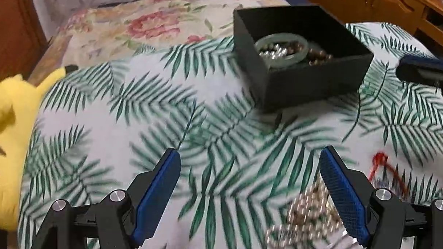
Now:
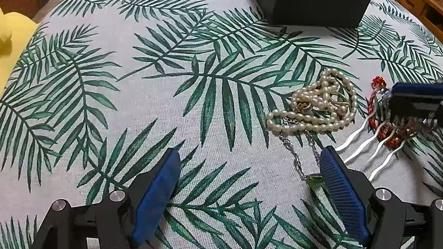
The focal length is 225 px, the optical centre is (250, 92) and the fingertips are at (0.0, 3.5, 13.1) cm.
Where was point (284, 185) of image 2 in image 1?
out of view
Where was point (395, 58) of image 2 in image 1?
[399, 118]
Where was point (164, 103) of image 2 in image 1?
[170, 229]
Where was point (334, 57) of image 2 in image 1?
[333, 141]
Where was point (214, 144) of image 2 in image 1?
out of view
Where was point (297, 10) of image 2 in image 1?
[291, 93]
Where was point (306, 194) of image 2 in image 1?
out of view
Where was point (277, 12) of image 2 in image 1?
[269, 101]
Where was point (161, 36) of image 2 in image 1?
[154, 145]
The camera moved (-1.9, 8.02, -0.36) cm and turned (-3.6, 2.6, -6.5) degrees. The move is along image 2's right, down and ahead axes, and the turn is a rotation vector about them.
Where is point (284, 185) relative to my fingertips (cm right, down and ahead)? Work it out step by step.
In image 1: out of view, so can't triangulate
Depth ≈ 12.4 cm
Right of the camera ≈ 2.0 cm
Down from the camera ≈ 5.5 cm
From the fingertips = (right, down, depth) - fingertips = (2.0, 5.5, 12.4) - (0.0, 3.5, 13.1) = (2.0, 2.0, -0.7) cm
Between the fingers? maybe
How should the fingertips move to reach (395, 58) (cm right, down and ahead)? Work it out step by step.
In image 1: (399, 118)
Lens distortion: too large to triangulate
Depth ≈ 24.3 cm
Right of the camera ≈ 18.6 cm
Down from the camera ≈ -4.4 cm
From the fingertips = (right, down, depth) - fingertips = (18.6, -4.4, 24.3) - (0.0, 3.5, 13.1) = (18.6, -7.9, 11.2) cm
Between the fingers? no
